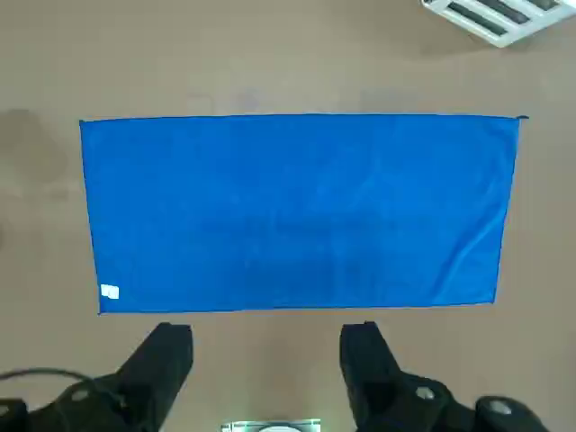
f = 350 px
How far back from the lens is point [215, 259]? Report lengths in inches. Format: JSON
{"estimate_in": 24.4}
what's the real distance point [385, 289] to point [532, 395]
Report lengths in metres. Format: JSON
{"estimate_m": 0.393}
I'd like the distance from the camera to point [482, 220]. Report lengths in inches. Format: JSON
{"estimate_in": 24.5}
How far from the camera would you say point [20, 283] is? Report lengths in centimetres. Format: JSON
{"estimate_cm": 62.2}
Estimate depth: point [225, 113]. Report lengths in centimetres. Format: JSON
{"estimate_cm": 57.7}
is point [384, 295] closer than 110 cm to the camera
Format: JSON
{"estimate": true}
